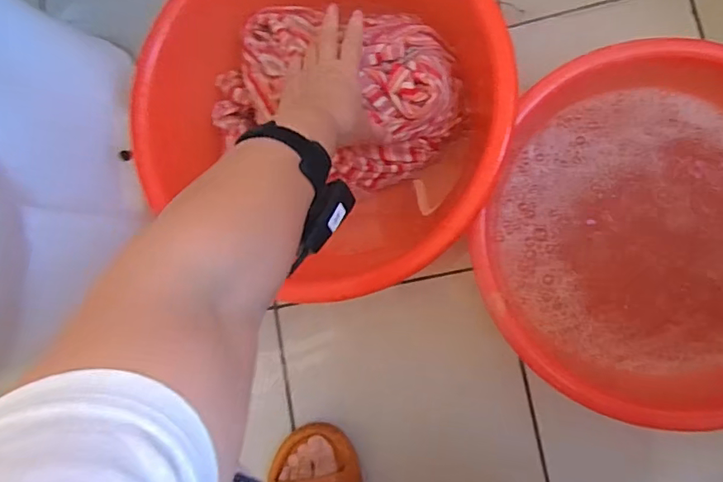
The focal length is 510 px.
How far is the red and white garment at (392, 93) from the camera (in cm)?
62.1
